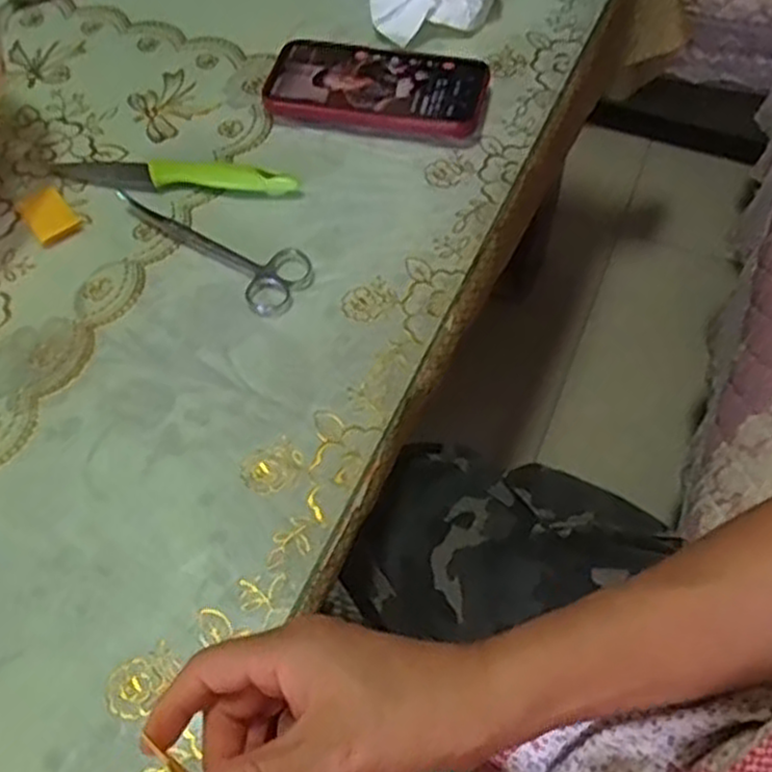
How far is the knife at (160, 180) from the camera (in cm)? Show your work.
Edge pixels: (51, 172), (297, 181)
Actual size parallel to the image plane ≈ 17.9 cm
Size in pixels = sqrt((297 - 51)^2 + (181 - 172)^2) = 246 px
Focal length ≈ 800 px
Distance = focal length * actual size / size in pixels = 800 * 17.9 / 246 = 58.2 cm
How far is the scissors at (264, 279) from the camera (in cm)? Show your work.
Edge pixels: (118, 197), (311, 263)
Actual size parallel to the image plane ≈ 14.1 cm
Size in pixels = sqrt((311 - 118)^2 + (263 - 197)^2) = 204 px
Distance = focal length * actual size / size in pixels = 800 * 14.1 / 204 = 55.3 cm
